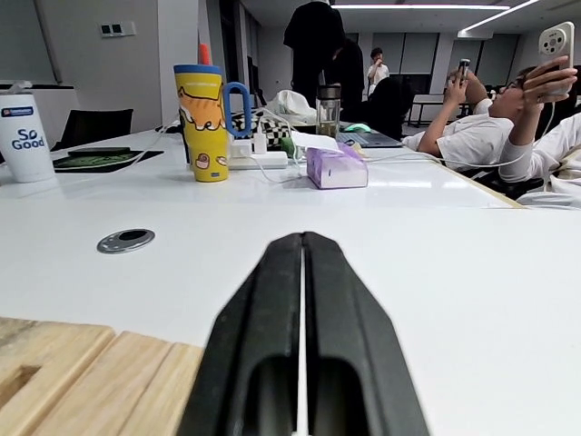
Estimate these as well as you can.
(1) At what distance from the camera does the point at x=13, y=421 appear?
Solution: Estimated at 0.116 meters.
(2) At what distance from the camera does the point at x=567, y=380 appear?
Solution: Estimated at 0.157 meters.
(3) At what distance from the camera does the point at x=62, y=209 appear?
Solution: Estimated at 0.417 meters.
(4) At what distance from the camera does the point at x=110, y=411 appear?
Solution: Estimated at 0.123 meters.
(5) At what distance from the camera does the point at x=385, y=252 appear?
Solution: Estimated at 0.299 meters.
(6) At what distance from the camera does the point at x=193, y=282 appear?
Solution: Estimated at 0.249 meters.
